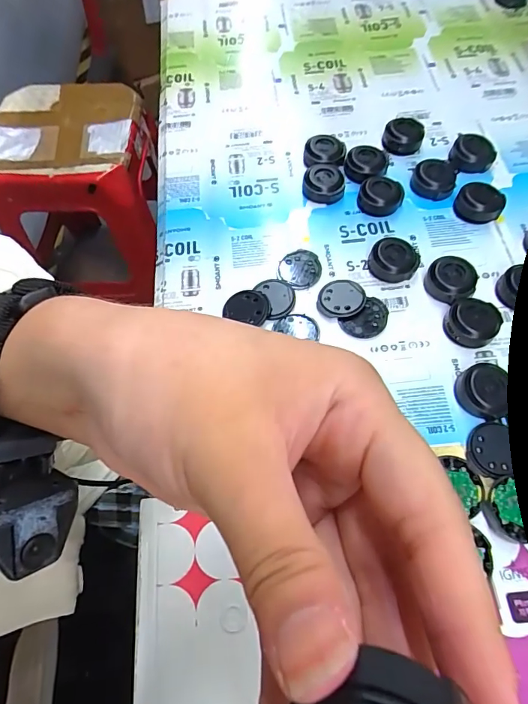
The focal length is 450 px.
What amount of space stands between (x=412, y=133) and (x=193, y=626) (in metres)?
0.349

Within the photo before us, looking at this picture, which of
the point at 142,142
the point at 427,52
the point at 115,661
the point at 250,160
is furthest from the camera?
the point at 142,142

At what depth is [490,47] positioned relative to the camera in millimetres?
398

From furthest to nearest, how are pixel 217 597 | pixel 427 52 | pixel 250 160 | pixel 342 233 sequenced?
1. pixel 427 52
2. pixel 250 160
3. pixel 342 233
4. pixel 217 597

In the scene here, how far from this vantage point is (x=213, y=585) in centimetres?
21.6

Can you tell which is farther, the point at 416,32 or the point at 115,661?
the point at 416,32

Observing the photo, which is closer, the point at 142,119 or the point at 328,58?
the point at 328,58

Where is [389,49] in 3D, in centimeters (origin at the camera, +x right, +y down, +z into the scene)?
(11.6, -27.8, 41.0)

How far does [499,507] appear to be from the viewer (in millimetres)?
217

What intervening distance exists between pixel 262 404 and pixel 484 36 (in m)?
0.475

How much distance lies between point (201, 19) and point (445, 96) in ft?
0.835

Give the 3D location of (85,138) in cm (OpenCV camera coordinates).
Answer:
(-33.5, -40.1, 83.7)

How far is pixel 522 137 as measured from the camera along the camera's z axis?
0.346 meters

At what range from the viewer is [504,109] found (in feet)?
1.189

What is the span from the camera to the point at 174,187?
344 mm

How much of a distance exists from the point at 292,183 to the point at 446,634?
12.35 inches

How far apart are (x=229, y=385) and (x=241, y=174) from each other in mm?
283

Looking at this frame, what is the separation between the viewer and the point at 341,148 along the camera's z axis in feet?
1.107

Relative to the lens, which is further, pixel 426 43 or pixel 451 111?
pixel 426 43

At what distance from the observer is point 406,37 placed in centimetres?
41.2

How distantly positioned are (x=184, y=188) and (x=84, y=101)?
0.751m

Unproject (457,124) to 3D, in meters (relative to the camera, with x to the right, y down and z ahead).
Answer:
(0.153, -0.180, 0.353)

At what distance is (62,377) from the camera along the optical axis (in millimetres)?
120
